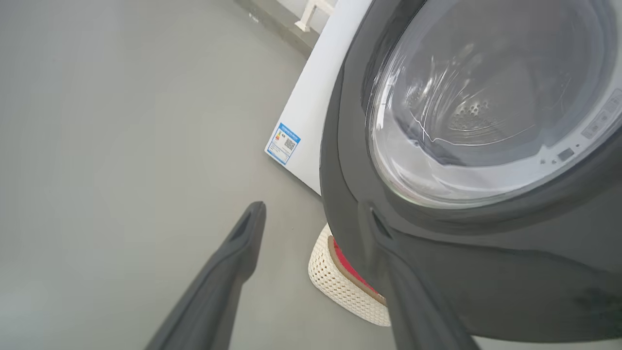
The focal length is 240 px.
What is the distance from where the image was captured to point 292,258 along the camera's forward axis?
54.9 cm

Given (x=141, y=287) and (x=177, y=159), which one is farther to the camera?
(x=177, y=159)

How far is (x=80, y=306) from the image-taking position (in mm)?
329

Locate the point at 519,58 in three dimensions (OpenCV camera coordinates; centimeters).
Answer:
(34.2, -18.4, 37.2)

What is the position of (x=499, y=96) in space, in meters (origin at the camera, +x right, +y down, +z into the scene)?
(0.338, -0.134, 0.414)

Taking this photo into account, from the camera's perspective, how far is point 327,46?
465mm

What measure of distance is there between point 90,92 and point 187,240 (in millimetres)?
463

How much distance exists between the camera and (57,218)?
0.379m

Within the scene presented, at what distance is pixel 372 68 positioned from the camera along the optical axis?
1.377ft

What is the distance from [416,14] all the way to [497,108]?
0.741ft

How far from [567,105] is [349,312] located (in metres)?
0.566

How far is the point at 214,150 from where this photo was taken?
0.637 meters

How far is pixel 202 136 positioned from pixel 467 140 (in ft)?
2.100

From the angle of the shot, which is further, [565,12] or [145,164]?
[145,164]

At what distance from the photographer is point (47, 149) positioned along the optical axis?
433mm

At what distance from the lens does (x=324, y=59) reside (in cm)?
48.0

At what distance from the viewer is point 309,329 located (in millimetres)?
469

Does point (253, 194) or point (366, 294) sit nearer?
point (366, 294)

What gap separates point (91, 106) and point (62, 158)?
0.551ft

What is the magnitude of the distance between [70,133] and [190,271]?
15.48 inches

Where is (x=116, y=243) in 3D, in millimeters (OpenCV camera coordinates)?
(-341, 128, 403)
